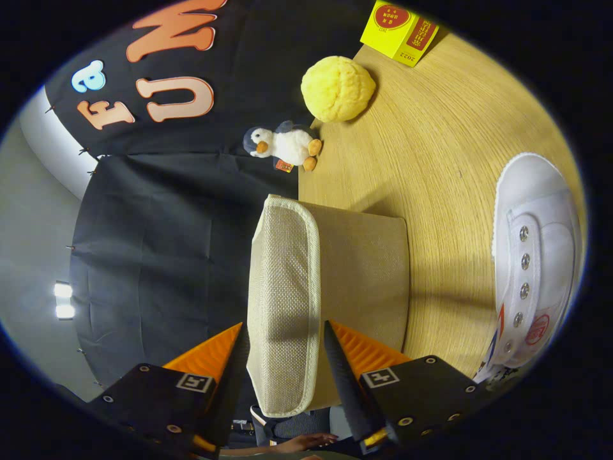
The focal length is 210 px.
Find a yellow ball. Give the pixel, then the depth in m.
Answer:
[338,88], 0.285 m

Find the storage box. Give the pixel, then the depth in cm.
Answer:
(362,275), 19.4 cm

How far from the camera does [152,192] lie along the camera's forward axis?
889 mm

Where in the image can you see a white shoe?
[537, 255]

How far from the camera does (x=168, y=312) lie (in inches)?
30.70

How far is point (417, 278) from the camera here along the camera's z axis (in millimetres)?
231

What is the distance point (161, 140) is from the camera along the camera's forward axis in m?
0.81

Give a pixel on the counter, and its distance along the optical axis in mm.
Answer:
(442,160), 195 mm

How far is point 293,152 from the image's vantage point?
1.808ft

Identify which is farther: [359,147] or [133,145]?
[133,145]

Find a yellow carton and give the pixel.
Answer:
[400, 30]

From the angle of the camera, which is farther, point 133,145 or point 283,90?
point 133,145

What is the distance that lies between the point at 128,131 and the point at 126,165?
277mm

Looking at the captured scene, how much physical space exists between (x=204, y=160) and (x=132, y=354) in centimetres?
131.8

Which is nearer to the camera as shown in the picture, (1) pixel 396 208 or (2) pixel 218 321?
(1) pixel 396 208

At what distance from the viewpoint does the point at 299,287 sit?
0.458ft

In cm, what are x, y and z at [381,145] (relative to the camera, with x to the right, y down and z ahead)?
(12.5, -15.8, 30.2)

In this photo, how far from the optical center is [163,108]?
0.58 meters

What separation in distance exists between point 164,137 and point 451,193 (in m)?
1.19

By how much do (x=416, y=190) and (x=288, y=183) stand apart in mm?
877

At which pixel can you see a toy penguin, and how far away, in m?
[285,145], 0.539 m

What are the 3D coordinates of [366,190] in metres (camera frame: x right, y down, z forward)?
(0.107, -0.081, 0.356)

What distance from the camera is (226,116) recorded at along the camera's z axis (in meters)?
0.73
